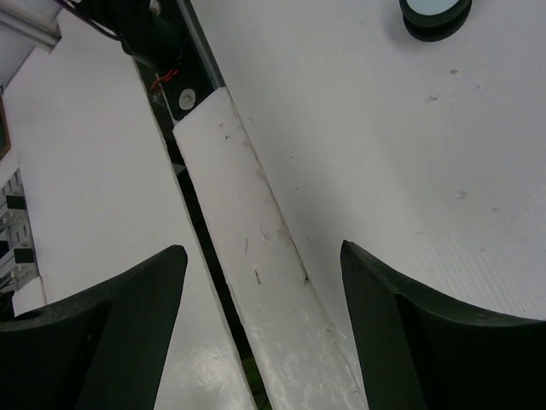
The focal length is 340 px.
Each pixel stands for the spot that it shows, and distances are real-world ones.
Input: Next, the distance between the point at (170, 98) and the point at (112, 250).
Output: 24.8 centimeters
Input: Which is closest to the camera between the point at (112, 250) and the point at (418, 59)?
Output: the point at (418, 59)
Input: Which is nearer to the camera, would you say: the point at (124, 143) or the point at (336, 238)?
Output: the point at (336, 238)
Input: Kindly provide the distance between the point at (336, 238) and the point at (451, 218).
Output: 10.4 centimeters
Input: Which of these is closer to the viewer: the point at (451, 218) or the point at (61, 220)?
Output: the point at (451, 218)
